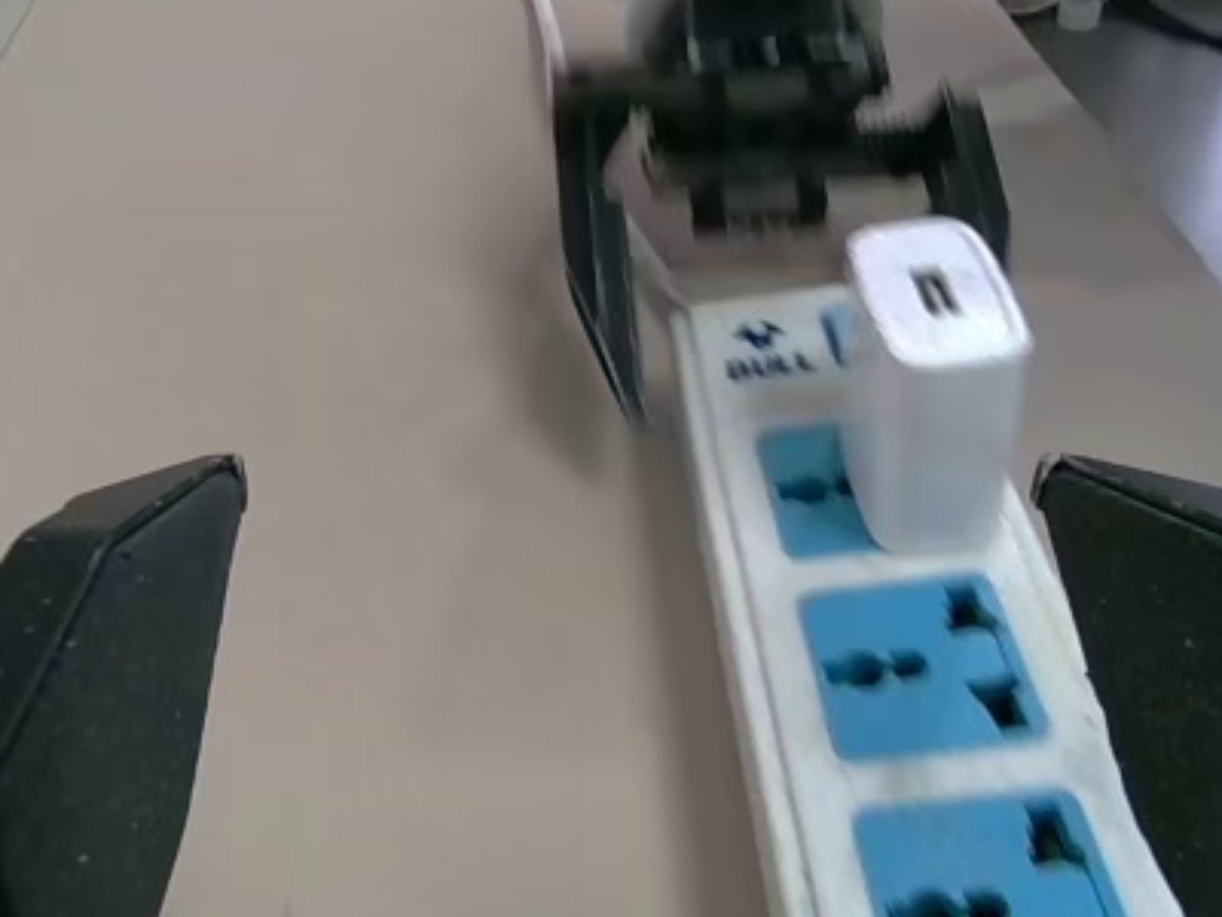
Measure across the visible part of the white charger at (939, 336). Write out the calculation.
Physical span ≈ 6.0 cm
Endpoints: (939, 218), (939, 548)
Span in the image = 548 - 218 = 330 px
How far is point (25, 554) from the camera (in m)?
0.077
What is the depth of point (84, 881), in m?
0.069
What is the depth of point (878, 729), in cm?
19.9
